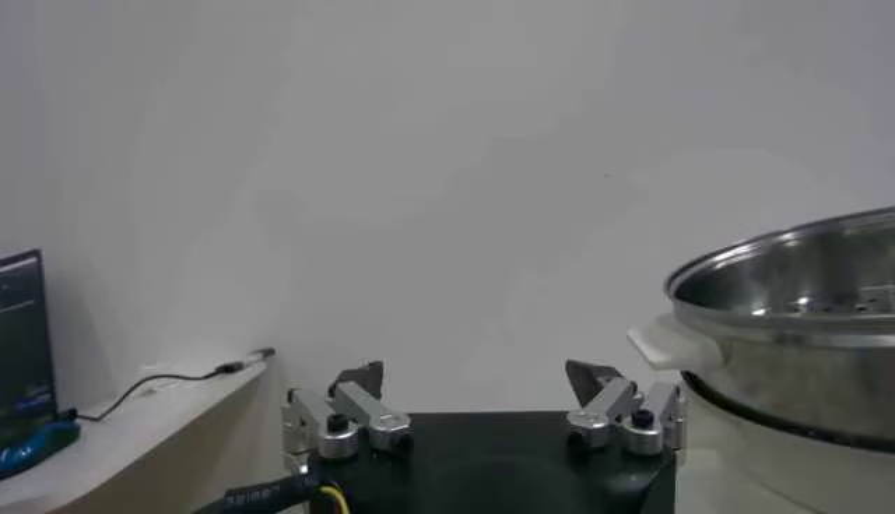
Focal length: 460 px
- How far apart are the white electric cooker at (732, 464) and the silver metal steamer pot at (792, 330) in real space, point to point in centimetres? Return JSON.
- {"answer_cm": 13.7}
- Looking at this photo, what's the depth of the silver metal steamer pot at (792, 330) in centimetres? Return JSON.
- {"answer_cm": 24.8}
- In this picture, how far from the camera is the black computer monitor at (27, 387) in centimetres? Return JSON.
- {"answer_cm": 64.4}
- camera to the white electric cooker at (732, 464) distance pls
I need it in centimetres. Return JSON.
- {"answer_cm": 32.9}
